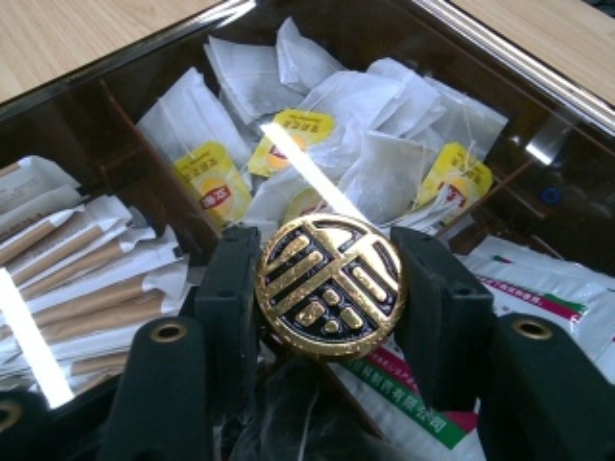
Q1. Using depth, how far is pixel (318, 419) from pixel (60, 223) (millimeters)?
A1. 110

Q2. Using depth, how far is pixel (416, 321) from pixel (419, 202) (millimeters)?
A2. 92

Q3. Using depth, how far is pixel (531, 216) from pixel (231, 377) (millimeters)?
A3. 159

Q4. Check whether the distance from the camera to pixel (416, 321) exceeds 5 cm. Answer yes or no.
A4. yes

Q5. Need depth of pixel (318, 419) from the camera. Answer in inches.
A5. 4.2

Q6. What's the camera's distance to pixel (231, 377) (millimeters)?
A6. 72

